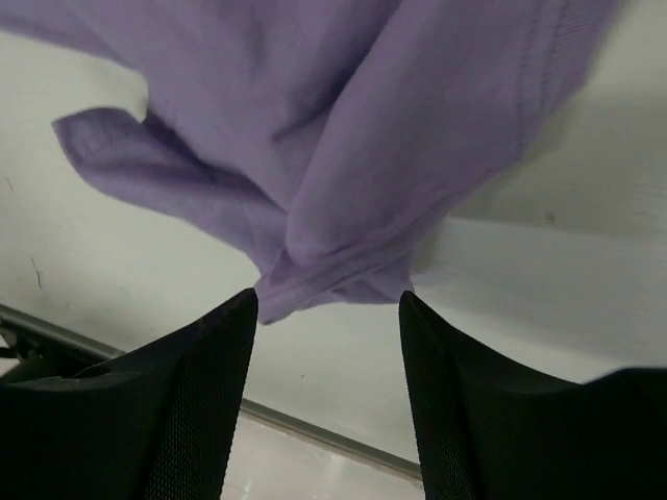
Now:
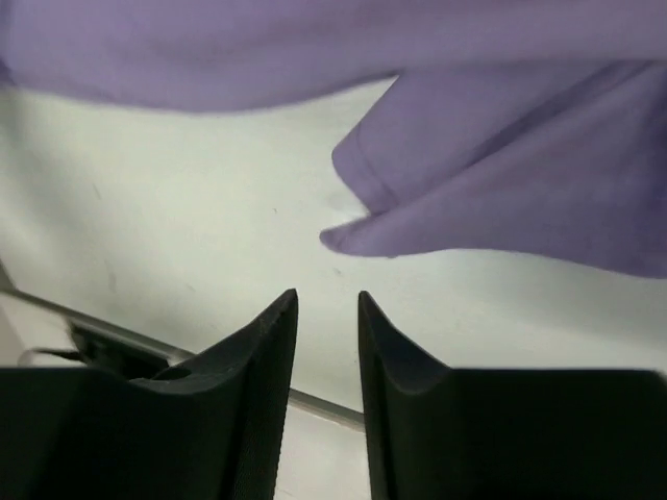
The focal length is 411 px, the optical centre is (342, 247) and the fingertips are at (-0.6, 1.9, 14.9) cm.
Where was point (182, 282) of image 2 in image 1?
[115, 285]
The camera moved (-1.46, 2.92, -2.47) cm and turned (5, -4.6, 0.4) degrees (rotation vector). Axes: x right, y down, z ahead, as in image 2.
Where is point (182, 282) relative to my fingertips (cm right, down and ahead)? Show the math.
In image 1: (115, 285)
Lens distortion: small
Without the rotation = (115, 285) rotated by (-5, 4.6, -0.4) degrees = (154, 321)
Disparity in y = 321 - 282 = 39 px
Pixels from centre = 321 - 247 = 74 px
Depth = (focal length · move down - pixels from centre · move ahead) / disparity = (411 · 2.92 - 74 · (-2.47)) / 39 = (1200.12 - (-182.78)) / 39 = 1382.9 / 39 = 35.5 cm
Right of the camera = (x - centre x) · depth / focal length = (182 - 342) · 35.5 / 411 = -13.8 cm
Down from the camera = (y - centre y) · depth / focal length = (282 - 247) · 35.5 / 411 = 3.0 cm
From the fingertips = (right, down, depth) - fingertips = (-13.8, 3.0, 35.5) - (-0.6, 1.9, 14.9) = (-13.2, 1.1, 20.6) cm
If I closed now, would that point be between the fingertips? no
